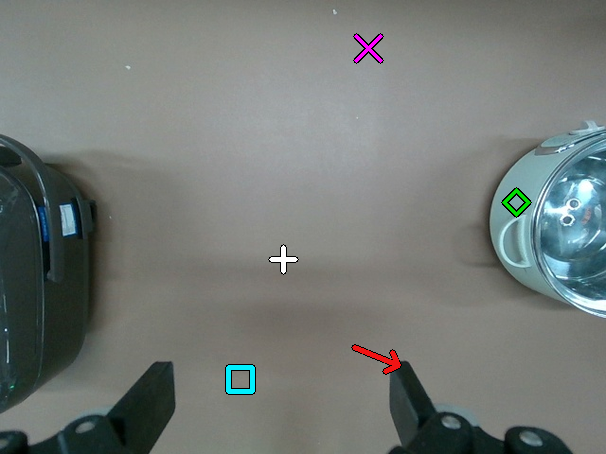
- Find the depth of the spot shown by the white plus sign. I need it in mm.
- About 615 millimeters.
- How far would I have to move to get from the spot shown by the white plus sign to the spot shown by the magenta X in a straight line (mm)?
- Straight line: 362 millimeters.
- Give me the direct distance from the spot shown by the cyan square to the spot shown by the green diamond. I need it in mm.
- About 526 millimeters apart.
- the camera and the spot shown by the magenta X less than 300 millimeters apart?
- No
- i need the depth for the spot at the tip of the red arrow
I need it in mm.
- Estimated at 147 millimeters.
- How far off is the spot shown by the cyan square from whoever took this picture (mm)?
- That's 645 millimeters.
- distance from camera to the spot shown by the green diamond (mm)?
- Its depth is about 507 millimeters.
